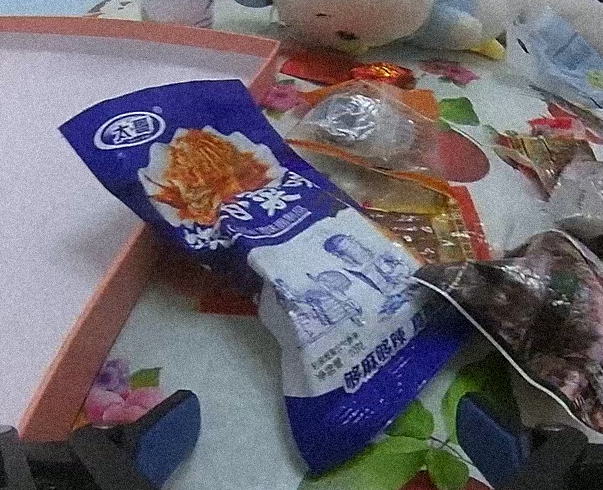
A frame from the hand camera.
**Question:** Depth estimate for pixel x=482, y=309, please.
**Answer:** 16.8 cm.

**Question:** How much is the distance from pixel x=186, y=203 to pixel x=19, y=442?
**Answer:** 11.4 cm.

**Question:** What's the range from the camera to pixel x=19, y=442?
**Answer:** 8.1 cm.

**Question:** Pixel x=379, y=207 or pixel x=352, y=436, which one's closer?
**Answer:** Pixel x=352, y=436.

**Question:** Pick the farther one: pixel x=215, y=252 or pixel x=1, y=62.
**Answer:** Pixel x=1, y=62.

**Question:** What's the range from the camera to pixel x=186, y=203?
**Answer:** 18.0 cm.

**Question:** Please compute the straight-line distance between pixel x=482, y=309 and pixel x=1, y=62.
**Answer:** 40.0 cm.

